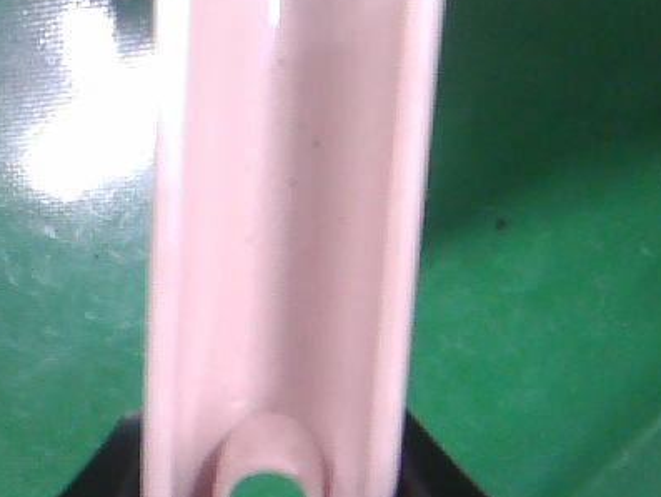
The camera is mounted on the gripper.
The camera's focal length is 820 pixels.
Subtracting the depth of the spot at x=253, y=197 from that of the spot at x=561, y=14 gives 2 in.
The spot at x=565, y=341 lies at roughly 8 in from the camera.
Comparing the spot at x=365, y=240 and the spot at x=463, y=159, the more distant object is the spot at x=463, y=159.
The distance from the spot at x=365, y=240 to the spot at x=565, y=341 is 4 in.
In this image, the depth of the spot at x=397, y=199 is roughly 4 in.
